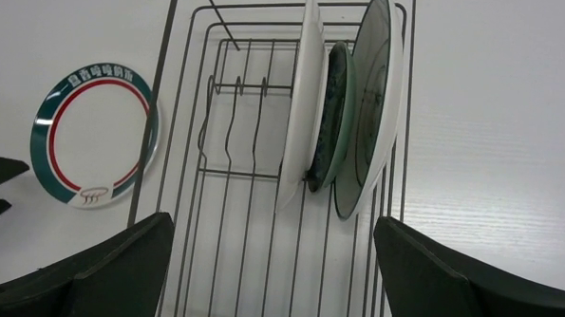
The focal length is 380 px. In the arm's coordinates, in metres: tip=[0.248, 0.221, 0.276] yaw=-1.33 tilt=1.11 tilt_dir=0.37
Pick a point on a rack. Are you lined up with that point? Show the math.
Rack: pixel (252, 299)
Spot straight below the gripper: (337, 248)
Error right in the picture: about -0.098 m
Error up in the picture: about -0.055 m
Picture right, in the arm's axes = (cos(yaw), sin(yaw)) = (cos(-1.33), sin(-1.33)) = (0.238, -0.971)
Picture up, in the arm's axes = (-sin(yaw), cos(yaw)) = (0.971, 0.238)
Move = error right * picture right + error up * picture up = -0.098 * (0.238, -0.971) + (-0.055) * (0.971, 0.238) = (-0.077, 0.082) m
New position = tip + move = (0.248, 0.221) + (-0.077, 0.082) = (0.171, 0.303) m
Distance to move = sqrt((-0.077)^2 + 0.082^2) = 0.112 m
Lined up (within 0.02 m)? 0.112 >= 0.02, so no
